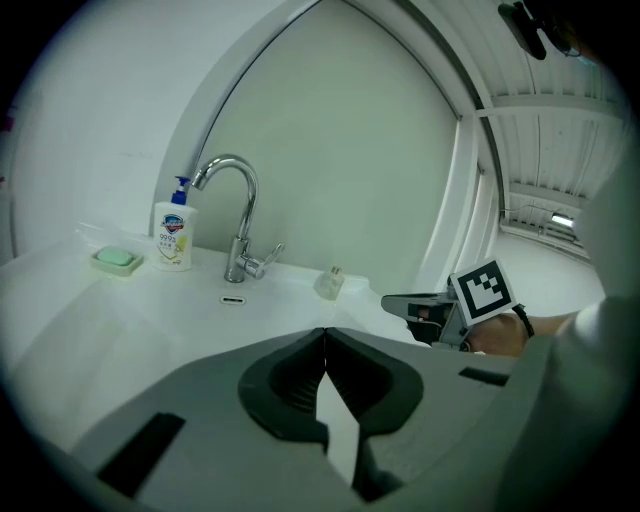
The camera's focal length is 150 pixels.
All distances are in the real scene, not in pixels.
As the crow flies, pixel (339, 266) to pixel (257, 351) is 67 cm.
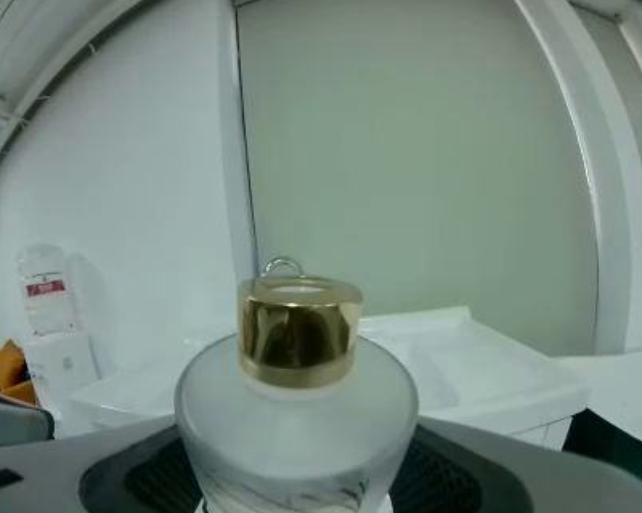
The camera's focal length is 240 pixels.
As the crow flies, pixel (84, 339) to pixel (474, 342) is 170 cm.
